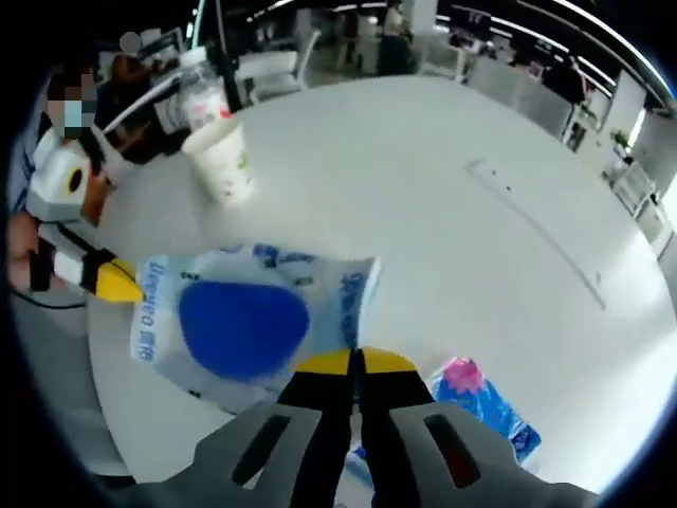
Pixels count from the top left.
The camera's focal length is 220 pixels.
What's the distance to point 367,156 from the camera position? Answer: 26.8 centimetres
Has point 191,221 got more than 40 centimetres of space between it and the camera? True or false? Answer: false
In this picture, how far from the camera is point 349,171? Answer: 24.8 centimetres
Find the distance between point 399,178 and the camera. Answer: 24.2 centimetres
Quick one: point 373,62 nearer the lens than point 443,168? True or false? Answer: false
how far away is point 373,62 from point 349,171 Answer: 365.7 centimetres
Camera distance of point 299,305? Answer: 15.0 centimetres
how far between point 443,168 and point 191,221 Answer: 31.2 centimetres
